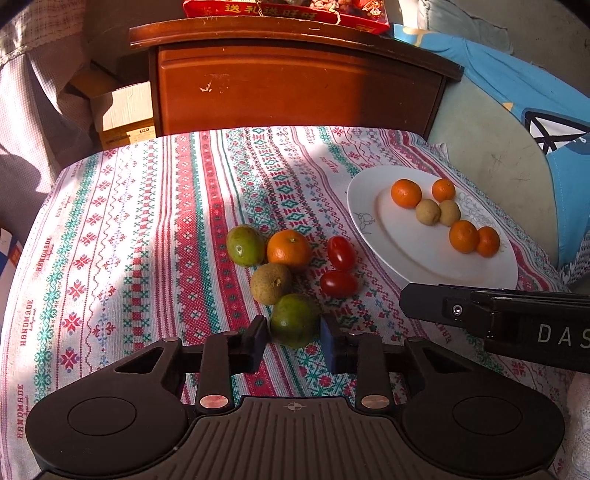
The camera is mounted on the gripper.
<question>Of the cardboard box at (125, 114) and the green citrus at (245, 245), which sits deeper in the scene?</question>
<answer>The cardboard box sits farther back.</answer>
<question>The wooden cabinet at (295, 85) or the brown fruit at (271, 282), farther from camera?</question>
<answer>The wooden cabinet is the farther one.</answer>
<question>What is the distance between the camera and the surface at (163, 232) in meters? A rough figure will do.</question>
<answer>The surface at (163, 232) sits about 0.21 m away.</answer>
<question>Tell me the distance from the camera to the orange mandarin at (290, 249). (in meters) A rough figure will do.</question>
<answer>Depth: 0.19 m.</answer>
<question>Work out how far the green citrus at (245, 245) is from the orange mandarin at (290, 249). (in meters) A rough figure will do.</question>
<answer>That's roughly 0.03 m.</answer>
